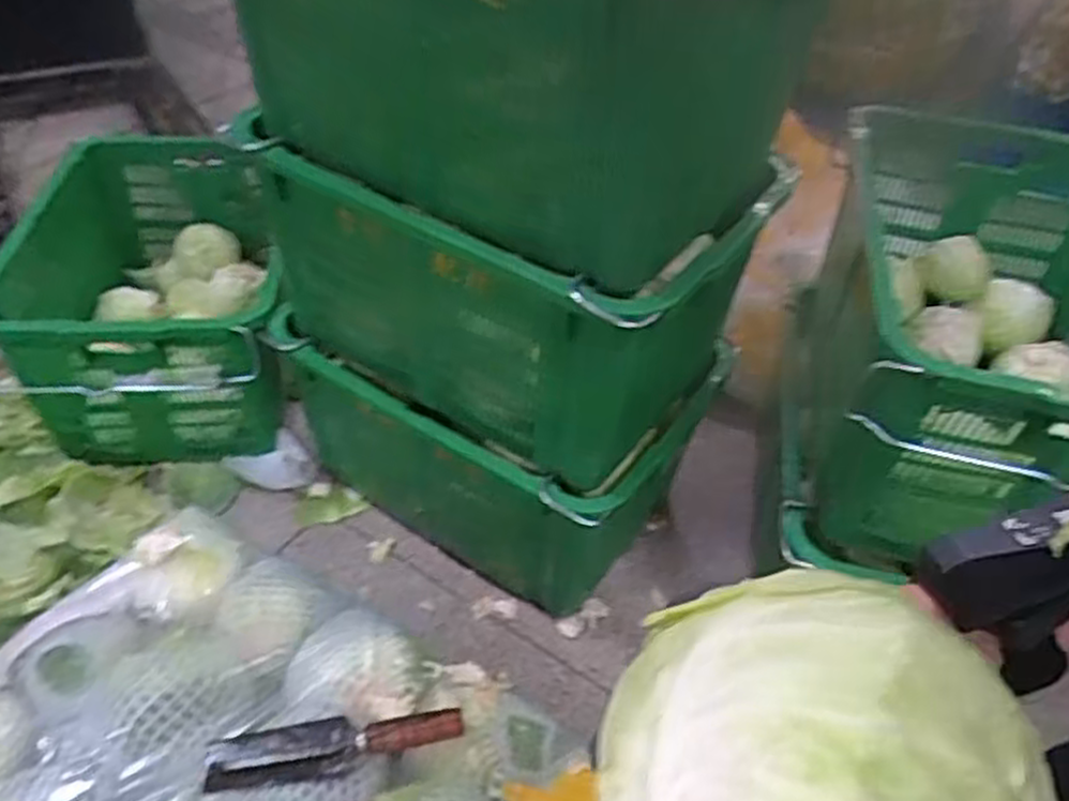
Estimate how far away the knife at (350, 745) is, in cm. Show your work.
Edge pixels: (205, 771), (463, 722)
True span across the view ≈ 26.0 cm
Span in pixels = √((463 − 205)² + (771 − 722)²) = 263 px
Focal length ≈ 810 px
Depth = focal length × true span / span in pixels = 810 × 26.0 / 263 = 80.1 cm
